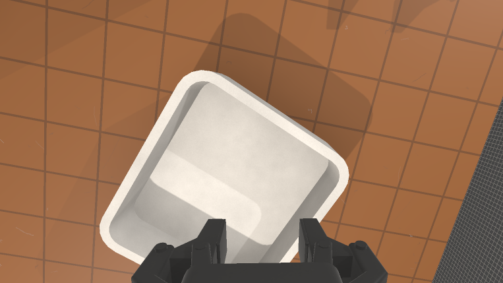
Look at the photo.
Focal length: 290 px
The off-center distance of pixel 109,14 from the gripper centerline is 12.1 cm left.
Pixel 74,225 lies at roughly 27.3 cm from the camera.
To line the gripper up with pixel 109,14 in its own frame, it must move 11.9 cm up.
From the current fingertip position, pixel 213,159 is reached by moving 4.5 cm left, 0.0 cm up and 12.4 cm forward.
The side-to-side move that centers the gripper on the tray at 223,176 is 3.6 cm left.
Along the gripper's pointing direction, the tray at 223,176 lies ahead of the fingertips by 12.3 cm.
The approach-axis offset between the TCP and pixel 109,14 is 13.5 cm.
